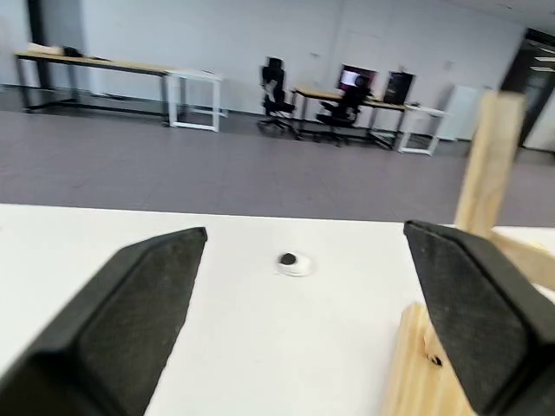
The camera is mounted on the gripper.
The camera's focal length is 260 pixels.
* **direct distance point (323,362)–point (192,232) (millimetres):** 235
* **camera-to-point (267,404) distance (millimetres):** 227
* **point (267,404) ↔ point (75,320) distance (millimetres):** 227
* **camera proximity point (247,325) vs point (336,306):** point (247,325)
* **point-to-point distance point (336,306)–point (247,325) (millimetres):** 117
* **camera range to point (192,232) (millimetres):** 91
